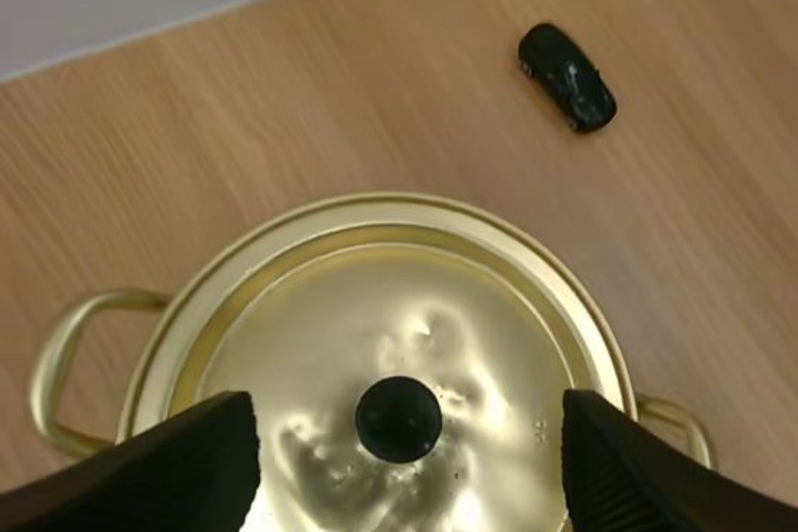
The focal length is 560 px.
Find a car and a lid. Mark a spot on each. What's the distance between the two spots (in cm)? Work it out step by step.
Car: pixel (551, 59), depth ~ 30.7 cm
Lid: pixel (405, 338), depth ~ 19.7 cm
Gap in the image plane ~ 15.7 cm
Depth gap = 30.7 - 19.7 = 11.0 cm
Distance = sqrt(gap in the image plane**2 + depth gap**2) = sqrt(15.7**2 + 11.0**2) = 19.2 cm
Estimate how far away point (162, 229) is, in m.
0.262
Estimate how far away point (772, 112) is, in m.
0.348
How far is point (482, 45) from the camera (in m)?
0.324
